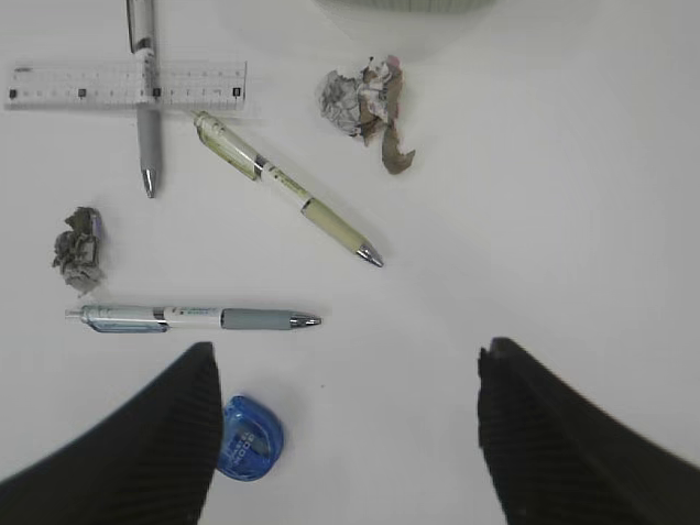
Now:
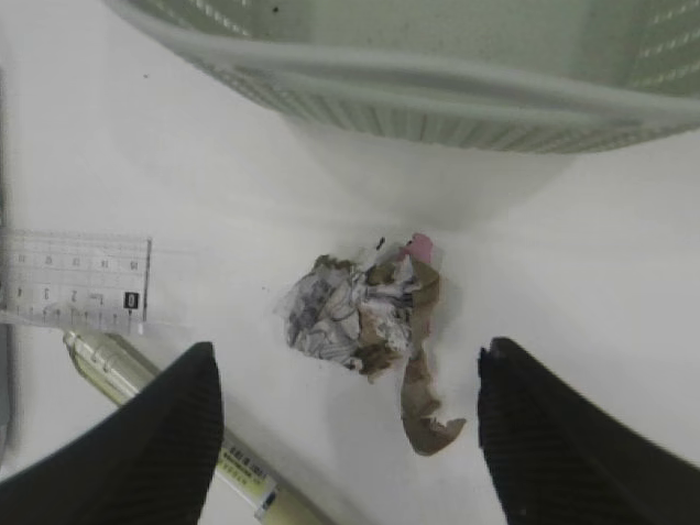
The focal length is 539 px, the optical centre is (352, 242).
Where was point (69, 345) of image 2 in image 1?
[197, 125]
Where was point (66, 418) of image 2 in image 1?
[193, 171]
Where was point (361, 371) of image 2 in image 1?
[360, 136]
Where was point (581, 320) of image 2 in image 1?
[481, 108]
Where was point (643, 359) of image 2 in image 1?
[514, 127]
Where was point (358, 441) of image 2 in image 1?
[358, 178]
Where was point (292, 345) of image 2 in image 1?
[323, 112]
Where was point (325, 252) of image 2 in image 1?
[340, 75]
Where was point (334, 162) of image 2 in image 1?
[345, 24]
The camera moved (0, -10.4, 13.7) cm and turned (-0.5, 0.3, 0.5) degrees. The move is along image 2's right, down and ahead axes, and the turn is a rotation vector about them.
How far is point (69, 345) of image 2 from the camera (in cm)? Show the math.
In image 1: (197, 125)
Lens distortion: small
Corrected for the turn = (197, 125) rotated by (0.5, -0.3, -0.5) degrees = (193, 121)
Parallax in y = 121 - 345 = -224 px
Pixels from centre = 121 - 242 = -121 px
Depth = (focal length * move down - pixels from centre * move ahead) / parallax = (539 * (-10.4) - (-121) * 13.7) / (-224) = (-5605.6 - (-1657.7)) / (-224) = -3947.9 / (-224) = 17.6 cm
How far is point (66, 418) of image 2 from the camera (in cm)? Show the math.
In image 1: (193, 171)
Lens distortion: small
Corrected for the turn = (193, 171) rotated by (0.5, -0.3, -0.5) degrees = (189, 168)
Parallax in y = 168 - 418 = -250 px
Pixels from centre = 168 - 242 = -74 px
Depth = (focal length * move down - pixels from centre * move ahead) / parallax = (539 * (-10.4) - (-74) * 13.7) / (-250) = (-5605.6 - (-1013.8)) / (-250) = -4591.8 / (-250) = 18.4 cm
